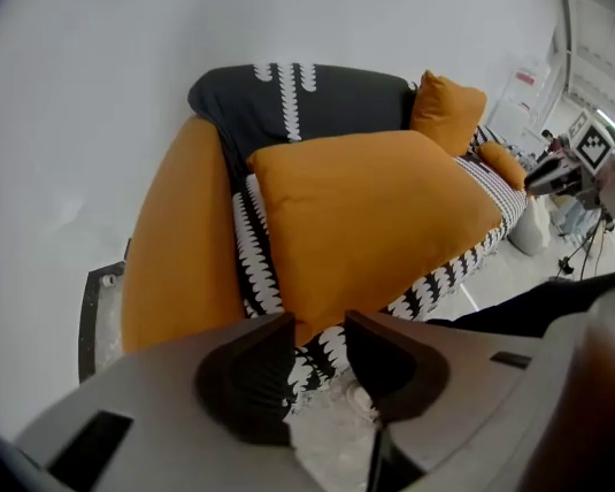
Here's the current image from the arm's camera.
1. between the spot at pixel 181,330 and the spot at pixel 275,294 which is further from camera
Answer in a sentence.
Comparing the spot at pixel 181,330 with the spot at pixel 275,294, the object at greater depth is the spot at pixel 275,294.
2. Quick one: depth of the spot at pixel 430,156? A rough figure will do. Answer in a sentence.
In this image, the depth of the spot at pixel 430,156 is roughly 0.32m.
3. Tell me the distance between the camera and the spot at pixel 436,207. A rough figure will do. Answer in a sentence.
The spot at pixel 436,207 is at a depth of 0.26m.
4. What is the distance between the spot at pixel 275,294 and the spot at pixel 335,110, measured point to point? A rough figure will do. Answer in a sentence.
The direct distance between the spot at pixel 275,294 and the spot at pixel 335,110 works out to 0.56m.
5. I need to know which of the spot at pixel 336,162 and the spot at pixel 353,92 is farther from the camera. Answer in a sentence.
Comparing how far the spot at pixel 336,162 and the spot at pixel 353,92 are from the camera, the farther is the spot at pixel 353,92.
6. Along the viewing direction, how far away is the spot at pixel 335,110? A rough figure will do. Answer in a sentence.
The camera is separated from the spot at pixel 335,110 by 0.46m.
7. Any idea how far the spot at pixel 336,162 is from the spot at pixel 353,92? A rough figure will do. Answer in a sentence.
The 3D distance between the spot at pixel 336,162 and the spot at pixel 353,92 comes to 0.38m.
8. Kindly provide the distance between the spot at pixel 436,207 and the spot at pixel 430,156. A rough figure will do. Answer in a sentence.
The estimated distance from the spot at pixel 430,156 to the spot at pixel 436,207 is 0.17m.
